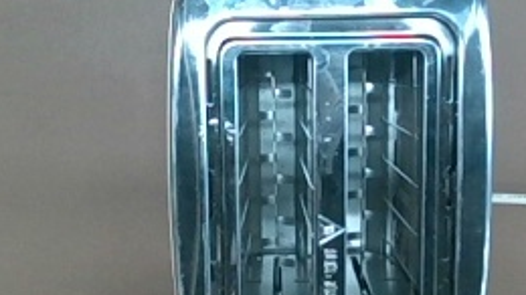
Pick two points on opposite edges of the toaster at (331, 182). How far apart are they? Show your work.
Real size ≈ 15.4 cm
Endpoints: (168, 182), (490, 182)
Apparent size = 490 − 168 = 322 px
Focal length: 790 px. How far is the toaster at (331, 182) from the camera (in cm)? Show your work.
Depth = focal length × real size / apparent size = 790 × 15.4 / 322 = 37.8 cm
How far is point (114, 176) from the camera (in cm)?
55.8
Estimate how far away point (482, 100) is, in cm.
36.8
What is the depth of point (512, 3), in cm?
53.9
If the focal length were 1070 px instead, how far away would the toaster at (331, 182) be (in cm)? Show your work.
Depth = focal length × real size / apparent size = 1070 × 15.4 / 322 = 51.2 cm
